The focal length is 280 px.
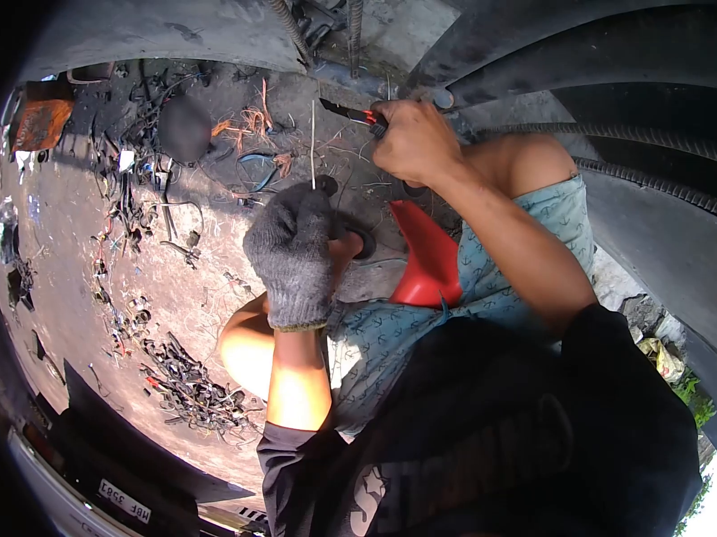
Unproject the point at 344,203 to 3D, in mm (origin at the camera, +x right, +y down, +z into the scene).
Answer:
(-39, -174, 727)

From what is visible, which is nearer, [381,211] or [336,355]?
[336,355]

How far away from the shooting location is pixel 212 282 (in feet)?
2.669

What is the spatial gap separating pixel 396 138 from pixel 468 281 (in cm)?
22.6

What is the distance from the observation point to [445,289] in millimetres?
387

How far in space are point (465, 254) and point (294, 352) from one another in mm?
255

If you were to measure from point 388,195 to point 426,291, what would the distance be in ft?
1.376

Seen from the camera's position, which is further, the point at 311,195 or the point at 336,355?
the point at 336,355

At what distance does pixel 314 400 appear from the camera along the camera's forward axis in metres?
0.280

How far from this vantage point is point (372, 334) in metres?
0.371

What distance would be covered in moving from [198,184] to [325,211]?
26.53 inches

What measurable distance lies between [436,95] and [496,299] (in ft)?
0.866

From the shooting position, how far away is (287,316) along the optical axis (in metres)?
0.242

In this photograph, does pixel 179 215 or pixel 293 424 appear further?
pixel 179 215

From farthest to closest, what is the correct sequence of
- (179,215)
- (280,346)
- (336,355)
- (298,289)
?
(179,215) > (336,355) > (280,346) > (298,289)

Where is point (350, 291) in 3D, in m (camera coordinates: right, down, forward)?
(-0.026, 0.068, 0.837)

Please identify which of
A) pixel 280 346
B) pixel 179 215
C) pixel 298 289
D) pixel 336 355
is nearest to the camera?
pixel 298 289

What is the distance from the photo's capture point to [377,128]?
0.788ft

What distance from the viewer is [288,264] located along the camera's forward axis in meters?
0.222

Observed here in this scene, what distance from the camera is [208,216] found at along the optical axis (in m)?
0.724

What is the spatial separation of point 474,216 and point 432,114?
0.108 metres

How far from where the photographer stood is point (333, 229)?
0.248 m

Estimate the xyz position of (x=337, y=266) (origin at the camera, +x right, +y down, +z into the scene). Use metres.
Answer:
(-0.047, -0.004, 0.624)
